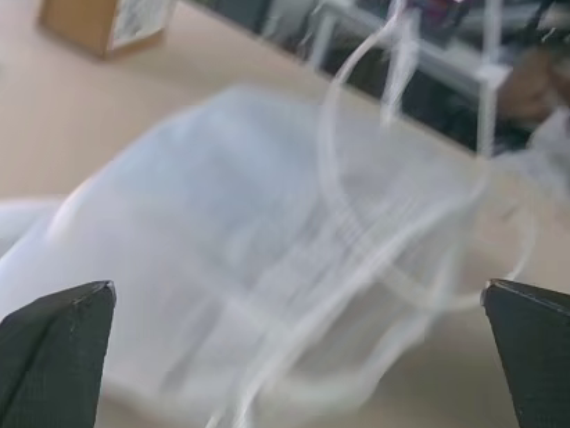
Query: What's the depth of the spot at column 70, row 28 in this frame?
Result: 0.471m
Query: What's the depth of the spot at column 81, row 45 in this frame?
Result: 0.473m
Query: What's the depth of the spot at column 42, row 304 in this frame?
Result: 0.081m
Query: What's the depth of the spot at column 516, row 322 in this frame?
Result: 0.093m
Query: What's the depth of the spot at column 168, row 42 in this frame?
Result: 0.582m
Query: What's the depth of the spot at column 569, row 360 in this frame?
Result: 0.077m
Query: Estimate the camera's range to the spot at column 72, row 398.
Result: 0.076m
Query: Find the distance between the spot at column 168, row 42 and the spot at column 569, row 360.
Result: 0.566m
